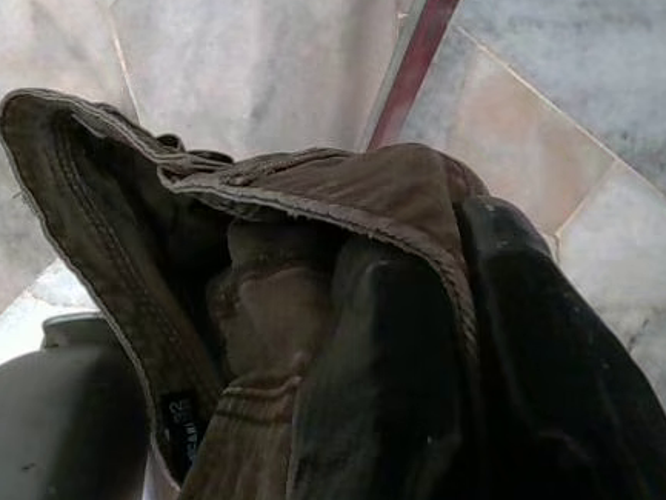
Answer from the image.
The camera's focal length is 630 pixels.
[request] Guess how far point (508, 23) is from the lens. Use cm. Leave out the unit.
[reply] 63.9
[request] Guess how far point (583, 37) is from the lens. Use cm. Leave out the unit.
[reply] 65.8
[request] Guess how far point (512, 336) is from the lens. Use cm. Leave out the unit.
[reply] 6.1
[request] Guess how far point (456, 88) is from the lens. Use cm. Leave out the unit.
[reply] 63.8
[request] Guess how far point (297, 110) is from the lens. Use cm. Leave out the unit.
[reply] 61.0
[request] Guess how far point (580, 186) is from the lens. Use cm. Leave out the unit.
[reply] 68.2
